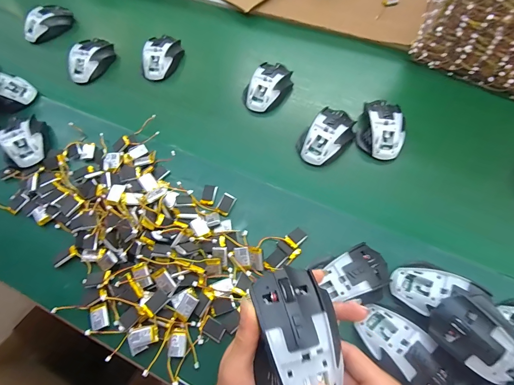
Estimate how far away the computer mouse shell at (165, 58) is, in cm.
60.2
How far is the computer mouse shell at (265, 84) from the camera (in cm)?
55.0
